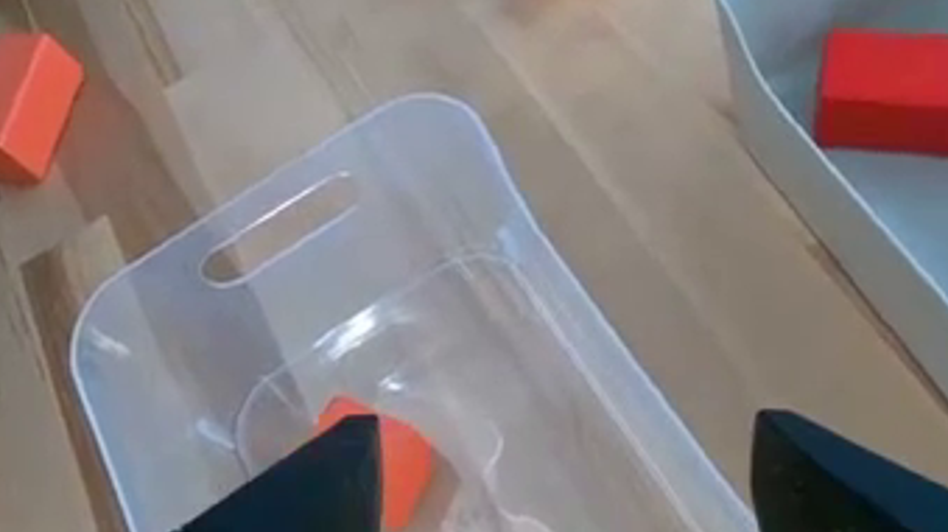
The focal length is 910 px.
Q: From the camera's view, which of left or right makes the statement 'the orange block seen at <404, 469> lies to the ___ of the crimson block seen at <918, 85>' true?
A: left
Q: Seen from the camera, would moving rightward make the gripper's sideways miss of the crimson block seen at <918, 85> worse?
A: no
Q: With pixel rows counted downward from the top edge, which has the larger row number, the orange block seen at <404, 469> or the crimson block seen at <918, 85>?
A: the orange block
